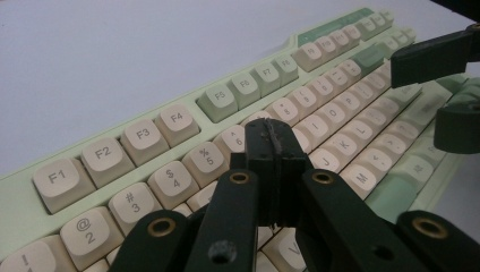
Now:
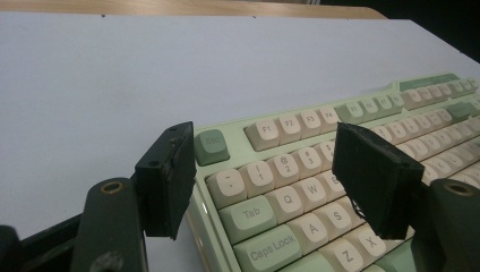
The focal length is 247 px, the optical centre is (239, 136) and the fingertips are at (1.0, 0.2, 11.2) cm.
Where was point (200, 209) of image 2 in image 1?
out of view
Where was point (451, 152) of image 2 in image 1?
[358, 119]
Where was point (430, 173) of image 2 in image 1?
[328, 161]
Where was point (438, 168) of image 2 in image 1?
[340, 150]
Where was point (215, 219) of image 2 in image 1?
out of view
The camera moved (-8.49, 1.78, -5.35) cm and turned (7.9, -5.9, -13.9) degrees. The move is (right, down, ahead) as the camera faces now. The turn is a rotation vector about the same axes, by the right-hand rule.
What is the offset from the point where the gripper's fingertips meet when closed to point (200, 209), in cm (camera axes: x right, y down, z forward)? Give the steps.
In image 1: out of view, so can't triangulate
Estimated depth: about 12.8 cm
Right of the camera = (x - centre x) * depth / focal length = (200 - 239) * 12.8 / 247 = -2.0 cm
Down from the camera = (y - centre y) * depth / focal length = (209 - 136) * 12.8 / 247 = 3.8 cm
Offset = (right, down, depth) - fingertips = (-2.0, 3.8, 12.8) - (1.0, 0.2, 11.2) = (-3.0, 3.6, 1.6) cm
Between the fingers? no
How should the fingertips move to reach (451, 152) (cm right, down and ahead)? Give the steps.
In image 1: (358, 119)
Lens distortion: small
Corrected for the turn = (358, 119) rotated by (-7.9, 5.9, 13.9) degrees = (388, 187)
Parallax in x = 388 - 451 = -63 px
Pixels from centre = 388 - 239 = 149 px
Depth = (focal length * move right - pixels from centre * move ahead) / parallax = (247 * (-8.49) - 149 * (-5.35)) / (-63) = (-2097.03 - (-797.15)) / (-63) = -1299.88 / (-63) = 20.6 cm
Right of the camera: about 17.9 cm
Down from the camera: about 1.4 cm
Offset = (right, down, depth) - fingertips = (17.9, 1.4, 20.6) - (1.0, 0.2, 11.2) = (16.9, 1.2, 9.4) cm
Between the fingers? no
